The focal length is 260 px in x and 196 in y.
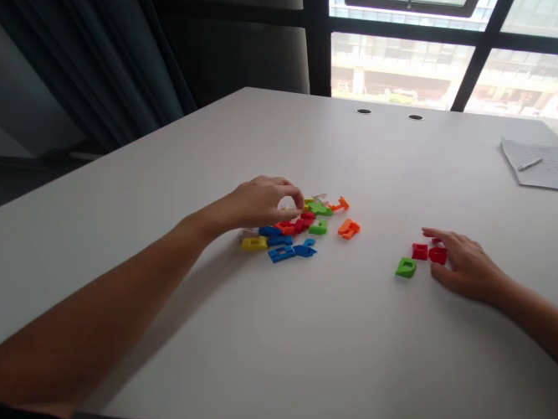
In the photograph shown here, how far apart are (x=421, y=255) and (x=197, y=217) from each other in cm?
32.3

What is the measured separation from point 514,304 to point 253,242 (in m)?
0.383

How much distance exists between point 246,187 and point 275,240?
123 millimetres

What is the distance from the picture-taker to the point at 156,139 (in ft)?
2.661

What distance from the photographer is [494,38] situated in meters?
0.983

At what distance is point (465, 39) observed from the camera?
1.032m

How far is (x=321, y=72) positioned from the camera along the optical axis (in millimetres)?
1469

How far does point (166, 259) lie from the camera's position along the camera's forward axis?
1.116 ft

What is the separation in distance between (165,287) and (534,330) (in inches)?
17.08

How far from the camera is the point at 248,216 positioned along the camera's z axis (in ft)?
1.196

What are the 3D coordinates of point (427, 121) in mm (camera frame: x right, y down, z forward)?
(555, -455, 894)

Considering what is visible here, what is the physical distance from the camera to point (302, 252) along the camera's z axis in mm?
417

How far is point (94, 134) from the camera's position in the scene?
7.081ft

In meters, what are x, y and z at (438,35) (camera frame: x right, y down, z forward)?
(0.695, -1.044, 1.029)

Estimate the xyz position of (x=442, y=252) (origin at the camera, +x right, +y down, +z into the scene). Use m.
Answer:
(0.263, 0.095, 0.372)

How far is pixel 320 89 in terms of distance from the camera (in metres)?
1.534
